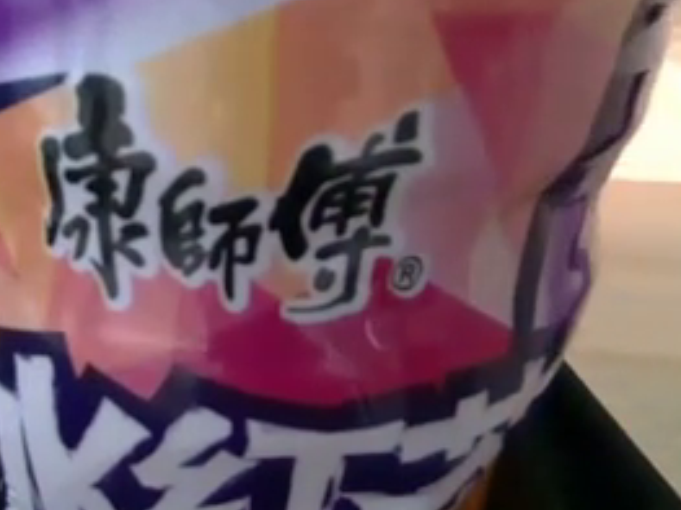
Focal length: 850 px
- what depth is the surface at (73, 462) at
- 6.6 centimetres, roughly.
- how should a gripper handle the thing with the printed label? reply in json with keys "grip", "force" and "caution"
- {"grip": "close around the sides of the body", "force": "gentle but firm", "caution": "it may dent or slip if squeezed too hard, so keep it upright"}
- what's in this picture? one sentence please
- a close-up of a drink bottle with a colorful pink, orange and purple label that has black chinese characters with white outlines, and bigger white characters below.
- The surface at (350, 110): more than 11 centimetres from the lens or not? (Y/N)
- N
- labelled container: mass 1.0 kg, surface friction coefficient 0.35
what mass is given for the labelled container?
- 1.0 kg
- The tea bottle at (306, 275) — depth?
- 6.1 centimetres.
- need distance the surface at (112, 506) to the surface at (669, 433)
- The distance is about 32.6 centimetres.
